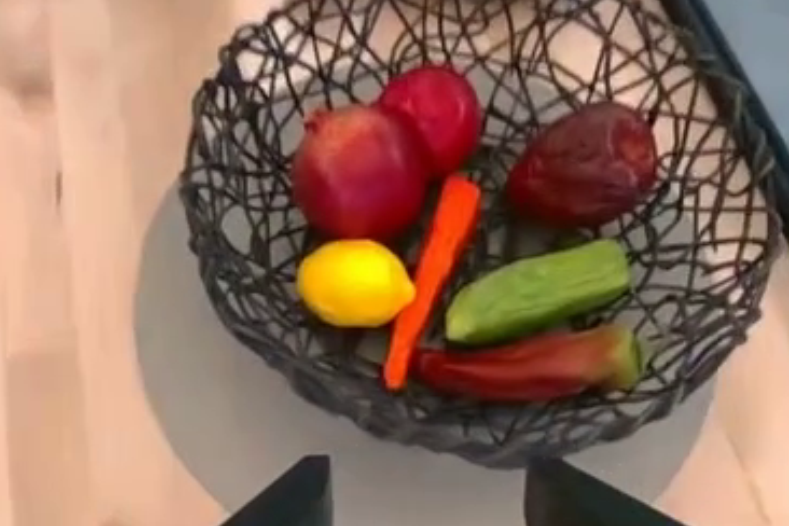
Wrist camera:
If you push the cucumber sideways from its left side, as seen from the camera, does it move toward the gripper or away from the gripper? Answer in JSON.
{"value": "away from the gripper"}
Which would a vertical shutter slit moving right-to-left across the frame expose last, the lemon or the cucumber? Answer in JSON.
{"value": "the lemon"}
From the camera's view, the space between the carrot and the darker red fruit @ column 587, row 160 lies on which side of the darker red fruit @ column 587, row 160, right or left? Answer in JSON.
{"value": "left"}
If the image were cropped to keep only x < width / 2, would the darker red fruit @ column 587, row 160 be cut out? Answer in JSON.
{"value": "yes"}
Counting pixel columns from the left edge, does the lemon sit in a lower-numbered column than the red chilli? Answer in JSON.
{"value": "yes"}
